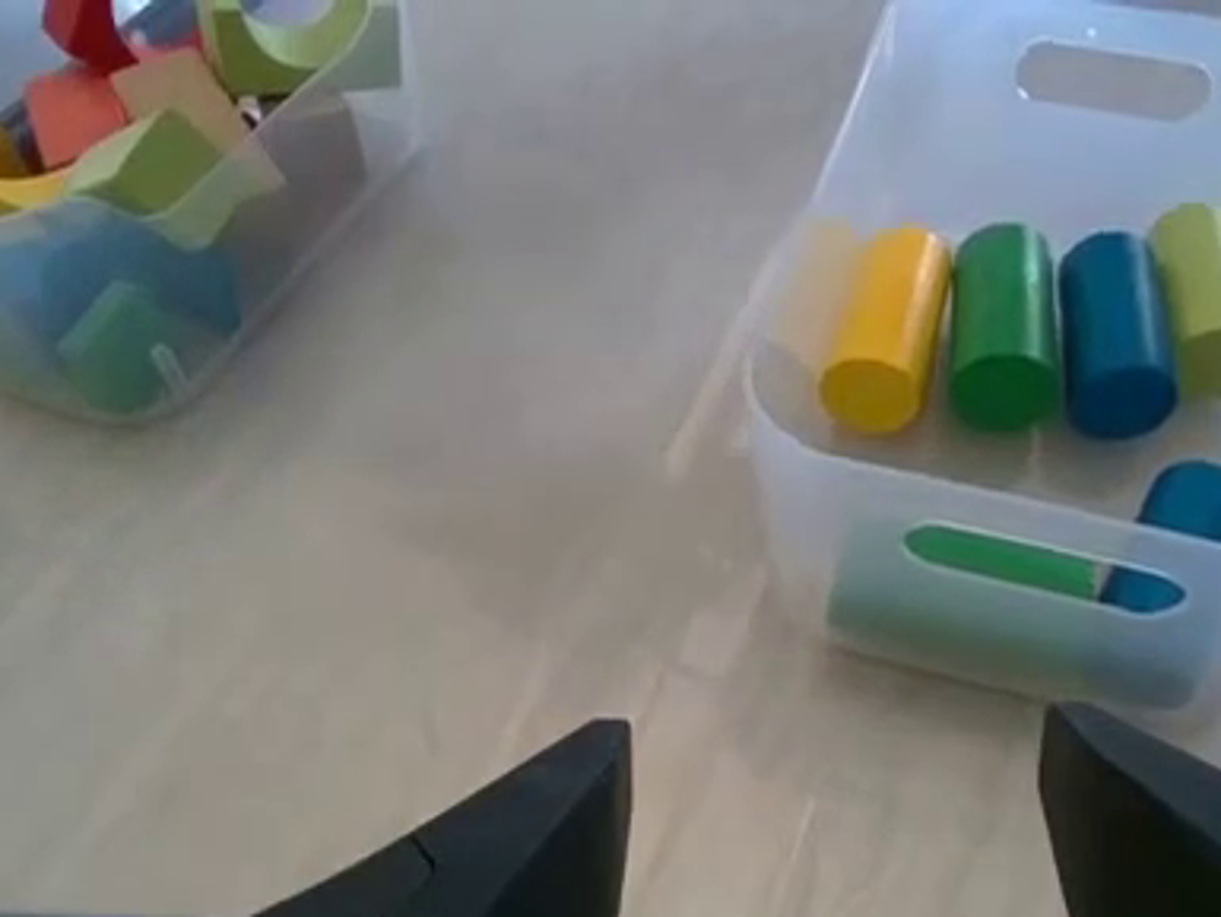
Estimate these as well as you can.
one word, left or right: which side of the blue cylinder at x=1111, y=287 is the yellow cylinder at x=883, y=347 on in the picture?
left
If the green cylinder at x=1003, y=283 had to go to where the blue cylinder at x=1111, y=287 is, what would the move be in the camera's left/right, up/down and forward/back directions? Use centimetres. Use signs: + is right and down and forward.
3.1, 0.1, 0.0
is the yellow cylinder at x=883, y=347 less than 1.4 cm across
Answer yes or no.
no
